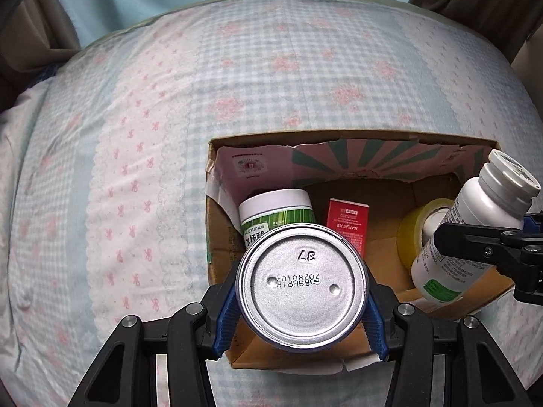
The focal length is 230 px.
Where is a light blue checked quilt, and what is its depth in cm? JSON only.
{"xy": [103, 223], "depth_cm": 23.2}
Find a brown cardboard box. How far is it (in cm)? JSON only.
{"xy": [389, 199], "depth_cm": 26.5}
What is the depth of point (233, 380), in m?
0.202
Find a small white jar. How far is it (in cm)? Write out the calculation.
Pixel: (266, 211)
Opposite edges: (241, 225), (309, 200)
Size in the image = sqrt((309 - 241)**2 + (225 - 200)**2) = 72 px
Physical size ~ 6.3 cm
Distance = focal length * physical size / size in the image = 230 * 6.3 / 72 = 20.1 cm
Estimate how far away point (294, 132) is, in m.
0.171
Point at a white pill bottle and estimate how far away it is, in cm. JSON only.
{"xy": [498, 198], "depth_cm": 9.7}
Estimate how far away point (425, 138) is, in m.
0.187
